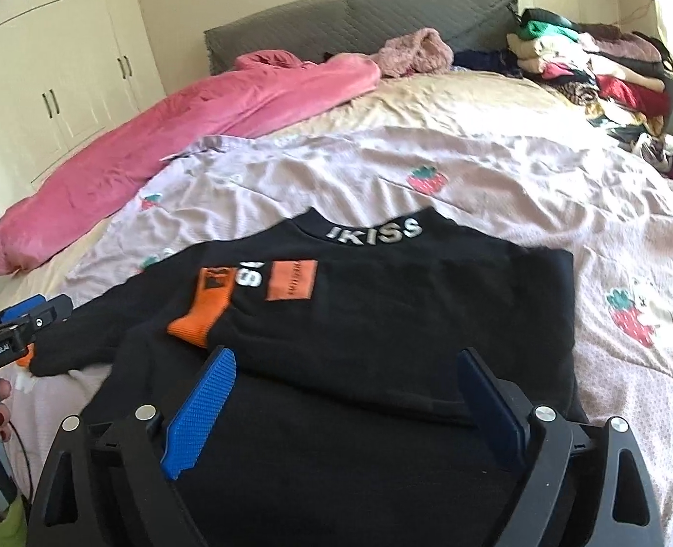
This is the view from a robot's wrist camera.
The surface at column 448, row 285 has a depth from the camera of 235 mm.
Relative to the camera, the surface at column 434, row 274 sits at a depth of 246 mm.
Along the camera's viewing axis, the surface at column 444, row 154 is 416 mm out.
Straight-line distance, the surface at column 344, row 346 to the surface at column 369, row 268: 85 mm.
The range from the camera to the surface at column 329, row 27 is 1437 mm.
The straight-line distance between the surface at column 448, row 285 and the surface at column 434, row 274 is 17 mm.
